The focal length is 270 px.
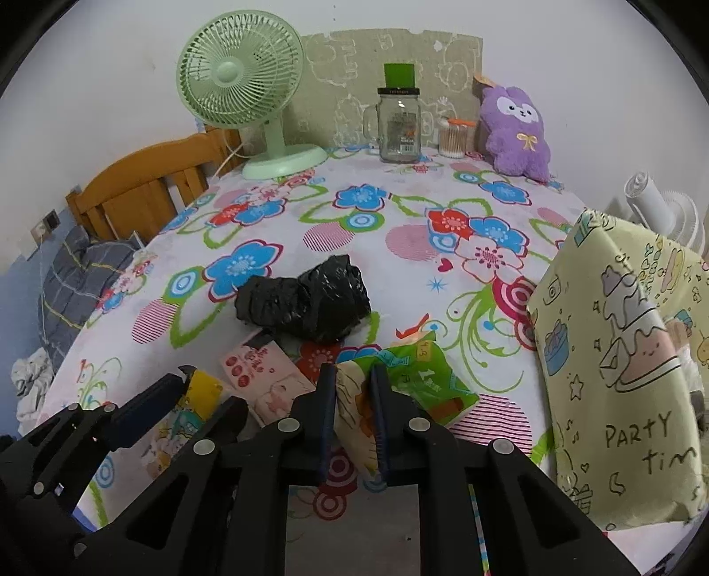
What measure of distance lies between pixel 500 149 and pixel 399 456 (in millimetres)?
515

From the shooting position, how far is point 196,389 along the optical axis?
120 millimetres

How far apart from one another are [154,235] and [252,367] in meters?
0.898

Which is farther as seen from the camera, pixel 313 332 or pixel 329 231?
pixel 329 231

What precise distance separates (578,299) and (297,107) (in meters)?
0.627

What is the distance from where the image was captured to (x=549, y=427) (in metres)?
0.123

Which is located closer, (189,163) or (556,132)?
(556,132)

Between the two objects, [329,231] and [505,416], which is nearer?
[505,416]

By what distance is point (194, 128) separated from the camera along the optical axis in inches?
20.08

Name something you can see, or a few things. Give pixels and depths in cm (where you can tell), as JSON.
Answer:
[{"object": "crumpled black plastic bag", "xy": [305, 306], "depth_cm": 17.4}, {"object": "pale yellow bag", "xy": [621, 390]}, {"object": "pink tissue pack", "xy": [265, 376], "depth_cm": 15.8}, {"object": "glass jar", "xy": [398, 128]}, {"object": "purple plush toy", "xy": [516, 133], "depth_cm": 35.2}, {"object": "green tissue pack", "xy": [425, 381], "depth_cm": 13.1}]

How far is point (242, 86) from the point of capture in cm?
28.2

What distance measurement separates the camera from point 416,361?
0.137 meters

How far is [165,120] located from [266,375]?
2.562 ft

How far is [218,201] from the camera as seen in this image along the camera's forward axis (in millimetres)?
393

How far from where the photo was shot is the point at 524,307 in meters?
0.189

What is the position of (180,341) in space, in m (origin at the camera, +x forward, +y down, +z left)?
(0.195, 0.032, 0.144)

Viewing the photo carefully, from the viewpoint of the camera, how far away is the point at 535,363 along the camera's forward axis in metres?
0.155

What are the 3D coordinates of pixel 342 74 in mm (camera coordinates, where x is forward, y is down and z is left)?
(424, -482, 21)
